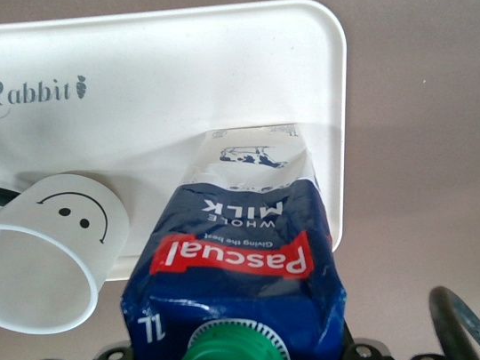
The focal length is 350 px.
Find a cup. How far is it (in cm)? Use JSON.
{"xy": [54, 241], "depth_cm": 21.5}
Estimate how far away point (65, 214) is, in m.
0.236
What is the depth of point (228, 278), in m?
0.110
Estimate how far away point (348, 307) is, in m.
0.370
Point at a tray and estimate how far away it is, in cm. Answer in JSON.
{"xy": [112, 99], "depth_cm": 25.8}
